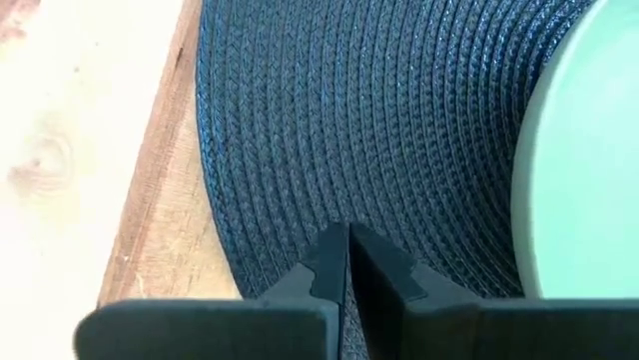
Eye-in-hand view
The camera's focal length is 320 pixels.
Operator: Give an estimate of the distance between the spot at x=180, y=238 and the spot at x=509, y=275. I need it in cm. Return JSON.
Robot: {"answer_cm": 13.4}
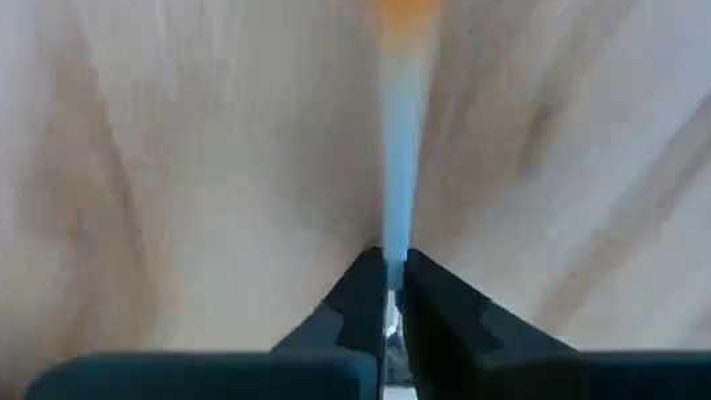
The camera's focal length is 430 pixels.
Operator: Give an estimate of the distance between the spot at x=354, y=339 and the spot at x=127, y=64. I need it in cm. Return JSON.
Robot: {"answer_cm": 8.3}
